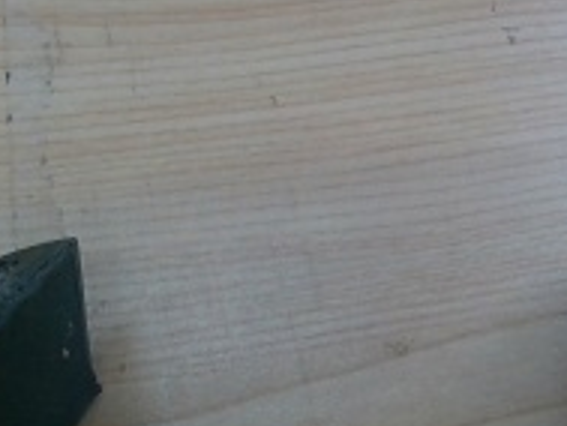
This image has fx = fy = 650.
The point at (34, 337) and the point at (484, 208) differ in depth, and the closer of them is the point at (34, 337).
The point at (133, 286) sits 0.107m from the camera.
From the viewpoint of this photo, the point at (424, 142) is 0.120m away.
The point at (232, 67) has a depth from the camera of 0.130m.
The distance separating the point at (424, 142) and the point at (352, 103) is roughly 0.016m.
